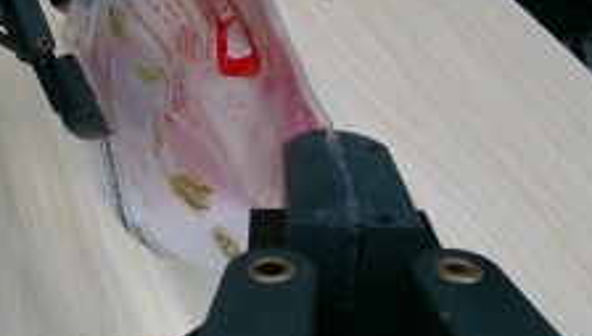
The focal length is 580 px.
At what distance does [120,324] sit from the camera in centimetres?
32.0

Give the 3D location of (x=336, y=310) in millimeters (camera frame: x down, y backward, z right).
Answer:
(20, -82, 6)

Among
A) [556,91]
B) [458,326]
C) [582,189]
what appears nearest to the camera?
[458,326]

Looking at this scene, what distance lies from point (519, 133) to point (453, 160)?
0.078m

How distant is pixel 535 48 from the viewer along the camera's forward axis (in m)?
0.568

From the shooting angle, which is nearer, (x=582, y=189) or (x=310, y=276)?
(x=310, y=276)

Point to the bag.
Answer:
(196, 51)

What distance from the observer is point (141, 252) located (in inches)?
13.69

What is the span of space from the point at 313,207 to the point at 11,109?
0.369m

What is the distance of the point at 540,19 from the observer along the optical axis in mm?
1549

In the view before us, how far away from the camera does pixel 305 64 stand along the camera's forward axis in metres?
0.482

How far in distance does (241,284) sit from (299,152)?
4.2cm

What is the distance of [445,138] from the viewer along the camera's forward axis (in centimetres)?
46.3

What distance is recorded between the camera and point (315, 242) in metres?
0.081

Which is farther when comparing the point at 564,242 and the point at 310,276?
the point at 564,242

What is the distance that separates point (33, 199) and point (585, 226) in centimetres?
39.0

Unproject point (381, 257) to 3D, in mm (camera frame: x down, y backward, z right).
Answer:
(12, -80, 12)

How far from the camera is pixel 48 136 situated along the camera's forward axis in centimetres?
38.4
